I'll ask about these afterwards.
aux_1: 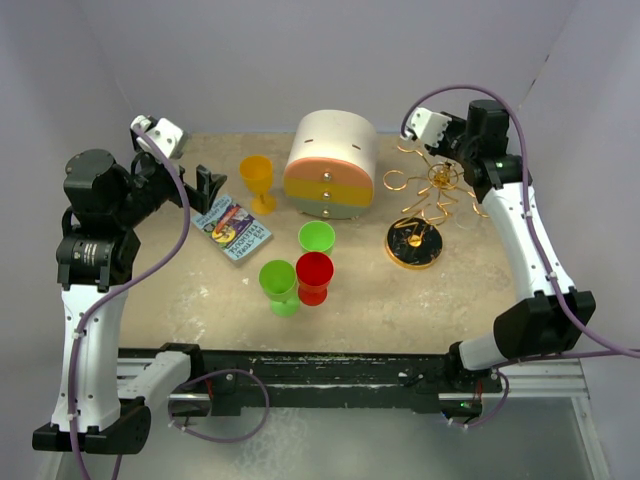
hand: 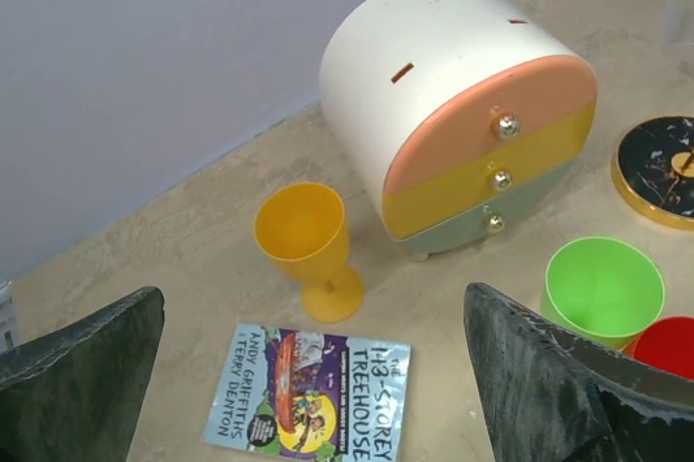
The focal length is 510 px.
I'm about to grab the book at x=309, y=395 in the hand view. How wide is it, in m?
0.127

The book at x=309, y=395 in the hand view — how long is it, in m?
0.197

